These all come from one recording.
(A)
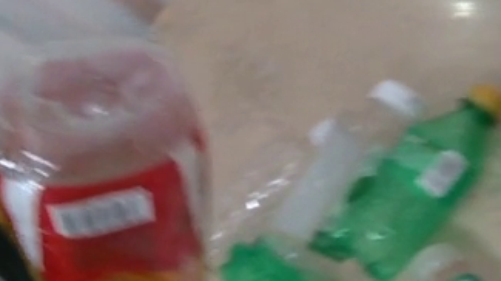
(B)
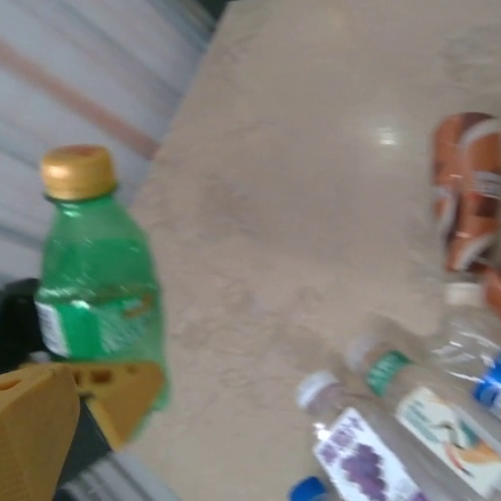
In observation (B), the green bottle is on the left.
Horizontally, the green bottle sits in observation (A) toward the right.
